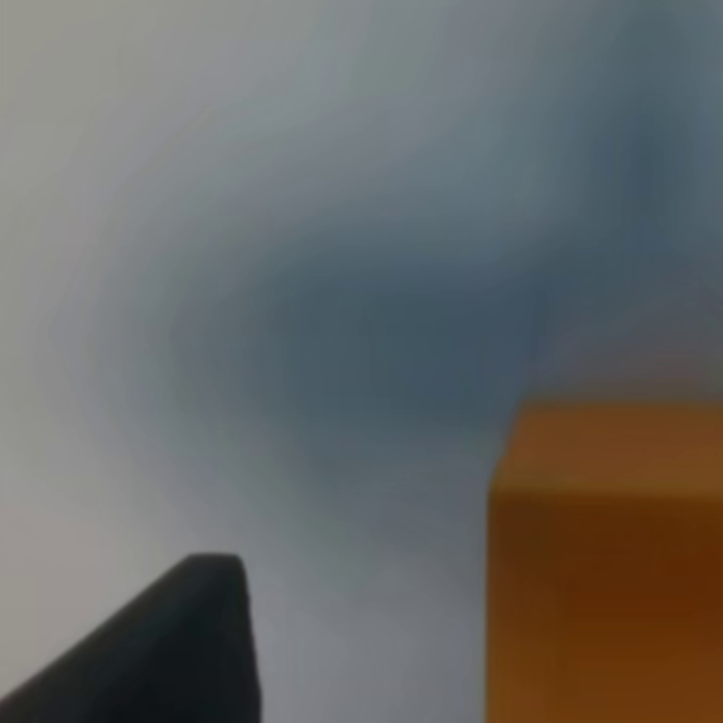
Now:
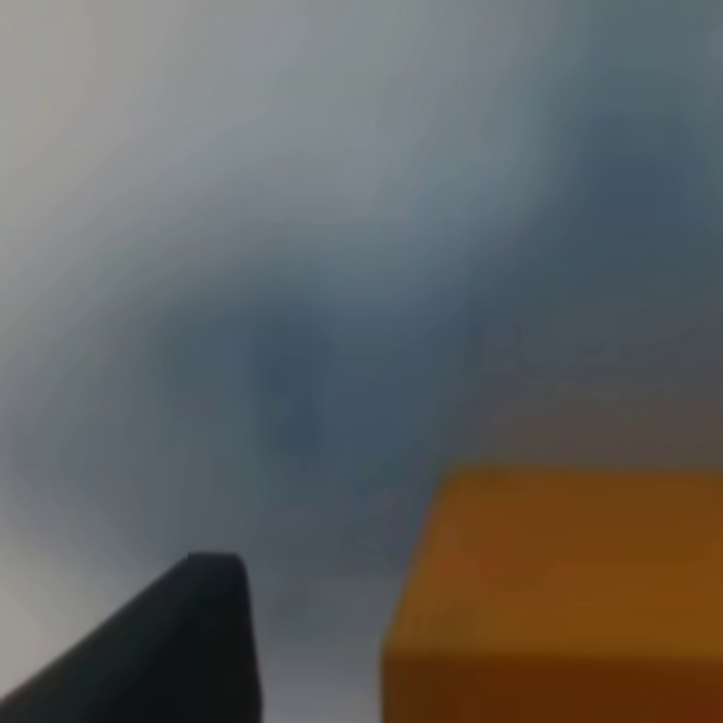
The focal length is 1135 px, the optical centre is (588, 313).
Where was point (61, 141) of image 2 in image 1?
[233, 145]
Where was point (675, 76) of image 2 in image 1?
[693, 95]
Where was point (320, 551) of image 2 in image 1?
[417, 466]
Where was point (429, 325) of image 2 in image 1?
[505, 286]
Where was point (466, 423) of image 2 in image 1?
[533, 363]
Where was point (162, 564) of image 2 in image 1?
[294, 477]
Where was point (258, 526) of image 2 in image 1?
[369, 446]
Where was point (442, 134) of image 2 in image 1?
[518, 139]
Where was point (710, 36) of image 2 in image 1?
[720, 65]
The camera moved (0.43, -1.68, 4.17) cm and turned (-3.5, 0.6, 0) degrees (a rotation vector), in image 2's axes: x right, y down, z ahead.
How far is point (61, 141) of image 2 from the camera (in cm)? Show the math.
Match in image 1: (233, 145)
Lens distortion: small
Corrected for the turn = (233, 145) rotated by (3.5, -0.6, 0) degrees = (216, 73)
Disparity in x = 216 − 61 = 155 px
Pixels from centre = 216 − 588 = -372 px
Depth = (focal length × move right − pixels from centre × move ahead) ÷ disparity = (1135 × 0.43 − (-372) × 4.17) ÷ 155 = (488.05 − (-1551.24)) ÷ 155 = 2039.29 ÷ 155 = 13.2 cm
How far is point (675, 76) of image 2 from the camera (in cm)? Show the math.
Match in image 1: (693, 95)
Lens distortion: small
Corrected for the turn = (693, 95) rotated by (3.5, -0.6, 0) degrees = (682, 22)
Disparity in y = 22 − 76 = -54 px
Pixels from centre = 22 − 313 = -291 px
Depth = (focal length × move down − pixels from centre × move ahead) ÷ disparity = (1135 × (-1.68) − (-291) × 4.17) ÷ (-54) = (-1906.8 − (-1213.47)) ÷ (-54) = -693.33 ÷ (-54) = 12.8 cm
